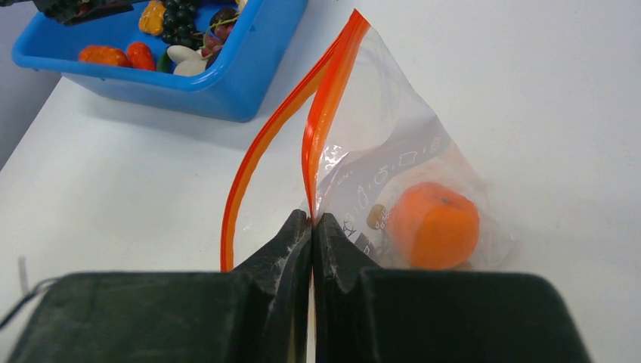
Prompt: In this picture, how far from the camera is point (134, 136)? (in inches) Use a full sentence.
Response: The distance from the camera to point (134, 136) is 20.3 inches.

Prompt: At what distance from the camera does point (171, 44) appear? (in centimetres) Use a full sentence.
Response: From where the picture was taken, point (171, 44) is about 54.8 centimetres away.

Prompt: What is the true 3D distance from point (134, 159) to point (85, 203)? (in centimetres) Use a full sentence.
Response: The distance of point (134, 159) from point (85, 203) is about 9.8 centimetres.

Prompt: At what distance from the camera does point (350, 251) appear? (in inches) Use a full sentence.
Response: Looking through the camera, point (350, 251) is about 3.8 inches away.

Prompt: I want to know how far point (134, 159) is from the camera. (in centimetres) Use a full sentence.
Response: Point (134, 159) sits 49.7 centimetres from the camera.

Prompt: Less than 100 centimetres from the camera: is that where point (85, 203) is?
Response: Yep

